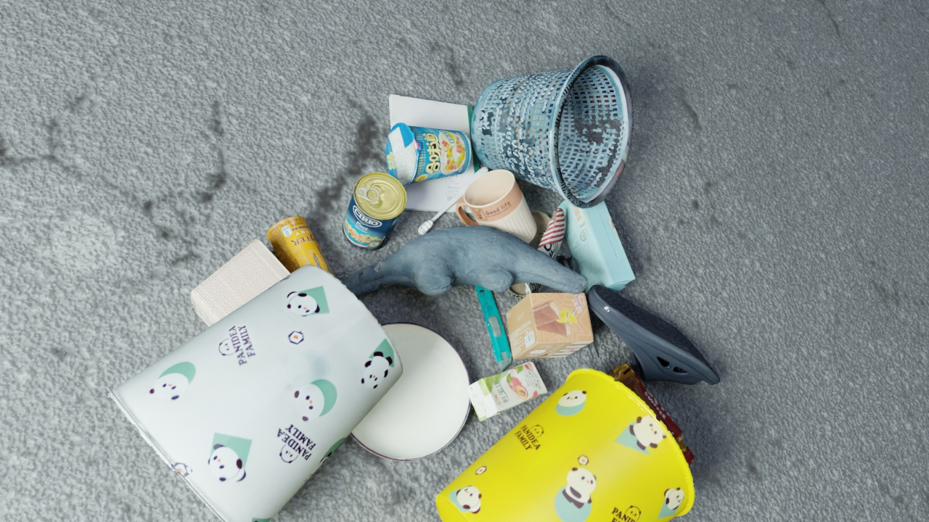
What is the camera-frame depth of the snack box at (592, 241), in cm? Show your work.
Opposite edges: (563, 201), (622, 289)
Actual size across the line of sight ≈ 17.5 cm
Apparent size = √((622 - 563)² + (289 - 201)²) = 106 px
Focal length ≈ 670 px
Depth = focal length × actual size / apparent size = 670 × 17.5 / 106 = 110.6 cm
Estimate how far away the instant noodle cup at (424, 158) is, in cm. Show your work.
Opposite edges: (385, 154), (473, 154)
Actual size across the line of sight ≈ 13.8 cm
Apparent size = 473 - 385 = 88 px
Depth = focal length × actual size / apparent size = 670 × 13.8 / 88 = 105.1 cm
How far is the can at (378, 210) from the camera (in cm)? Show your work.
Opposite edges: (387, 173), (362, 248)
Actual size across the line of sight ≈ 11.5 cm
Apparent size = √((387 - 362)² + (248 - 173)²) = 79 px
Depth = focal length × actual size / apparent size = 670 × 11.5 / 79 = 97.5 cm
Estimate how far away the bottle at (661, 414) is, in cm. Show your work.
Opposite edges: (615, 367), (694, 456)
Actual size across the line of sight ≈ 18.2 cm
Apparent size = √((694 - 615)² + (456 - 367)²) = 119 px
Depth = focal length × actual size / apparent size = 670 × 18.2 / 119 = 102.5 cm
